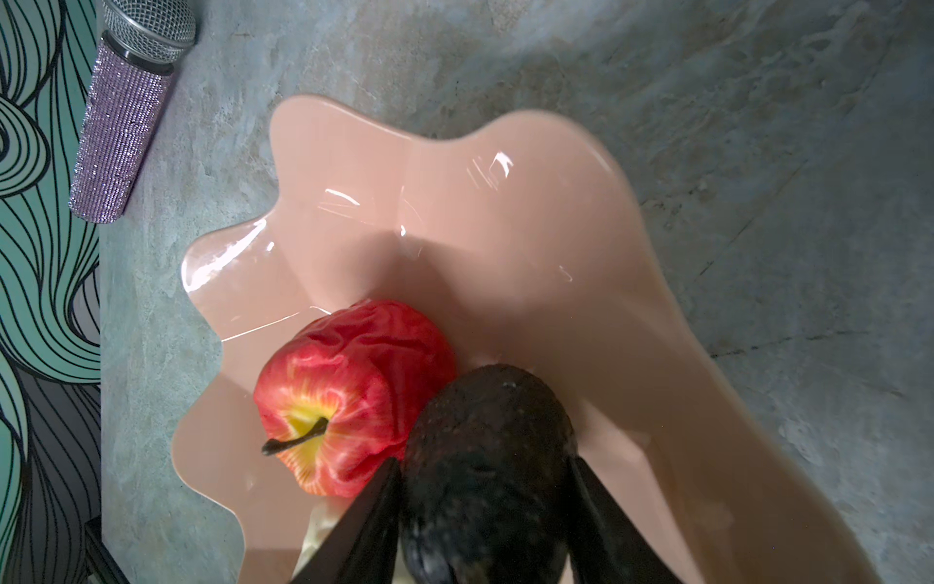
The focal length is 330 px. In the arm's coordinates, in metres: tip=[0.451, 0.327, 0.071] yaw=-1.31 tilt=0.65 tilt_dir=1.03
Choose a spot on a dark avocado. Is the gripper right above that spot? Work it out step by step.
Dark avocado: at (491, 448)
Spot straight below the gripper: (476, 474)
Gap right in the picture: about 0.011 m
Gap up in the picture: about 0.015 m
Picture right, in the arm's axes = (cos(yaw), sin(yaw)) = (cos(-1.31), sin(-1.31)) = (0.258, -0.966)
Picture up, in the arm's axes = (-sin(yaw), cos(yaw)) = (0.966, 0.258)
Move = gap right * picture right + gap up * picture up = 0.011 * (0.258, -0.966) + 0.015 * (0.966, 0.258) = (0.017, -0.007) m
Target = tip + move = (0.451, 0.327) + (0.017, -0.007) = (0.468, 0.320) m
Distance to move = sqrt(0.017^2 + (-0.007)^2) = 0.018 m
Lined up (within 0.02 m)? 0.018 < 0.02, so yes
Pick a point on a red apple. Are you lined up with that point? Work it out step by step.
Red apple: at (348, 384)
Spot straight below the gripper: (476, 474)
Gap right in the picture: about -0.042 m
Gap up in the picture: about 0.022 m
Picture right, in the arm's axes = (cos(yaw), sin(yaw)) = (cos(-1.31), sin(-1.31)) = (0.258, -0.966)
Picture up, in the arm's axes = (-sin(yaw), cos(yaw)) = (0.966, 0.258)
Move = gap right * picture right + gap up * picture up = -0.042 * (0.258, -0.966) + 0.022 * (0.966, 0.258) = (0.010, 0.046) m
Target = tip + move = (0.451, 0.327) + (0.010, 0.046) = (0.461, 0.373) m
Distance to move = sqrt(0.010^2 + 0.046^2) = 0.047 m
Lined up (within 0.02 m)? 0.047 >= 0.02, so no
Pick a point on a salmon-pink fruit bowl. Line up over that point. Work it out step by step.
Salmon-pink fruit bowl: at (488, 228)
Spot straight below the gripper: (476, 474)
Gap right in the picture: about -0.005 m (measured in the arm's xy plane; from this camera angle, the point appears right of the landing spot)
Gap up in the picture: about 0.070 m
Picture right, in the arm's axes = (cos(yaw), sin(yaw)) = (cos(-1.31), sin(-1.31)) = (0.258, -0.966)
Picture up, in the arm's axes = (-sin(yaw), cos(yaw)) = (0.966, 0.258)
Move = gap right * picture right + gap up * picture up = -0.005 * (0.258, -0.966) + 0.070 * (0.966, 0.258) = (0.066, 0.023) m
Target = tip + move = (0.451, 0.327) + (0.066, 0.023) = (0.517, 0.350) m
Distance to move = sqrt(0.066^2 + 0.023^2) = 0.070 m
Lined up to begin with (within 0.02 m)? 0.070 >= 0.02, so no
